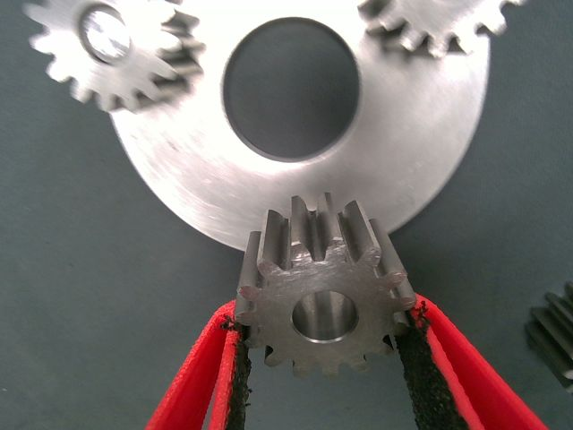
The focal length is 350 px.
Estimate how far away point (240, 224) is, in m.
0.144
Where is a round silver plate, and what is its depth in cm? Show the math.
Pixel: (403, 147)
Opposite edges: (115, 124), (475, 124)
Apparent size = 475 − 115 = 360 px
Physical size ≈ 13.2 cm
Depth = focal length × physical size ÷ apparent size = 350 × 13.2 ÷ 360 = 12.8 cm
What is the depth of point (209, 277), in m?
0.164
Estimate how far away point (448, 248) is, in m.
0.153
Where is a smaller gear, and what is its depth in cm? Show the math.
Pixel: (126, 51)
Opposite edges: (54, 55), (195, 55)
Apparent size = 195 − 54 = 141 px
Physical size ≈ 4.1 cm
Depth = focal length × physical size ÷ apparent size = 350 × 4.1 ÷ 141 = 10.2 cm
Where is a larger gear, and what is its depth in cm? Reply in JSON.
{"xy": [439, 21], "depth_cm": 8.7}
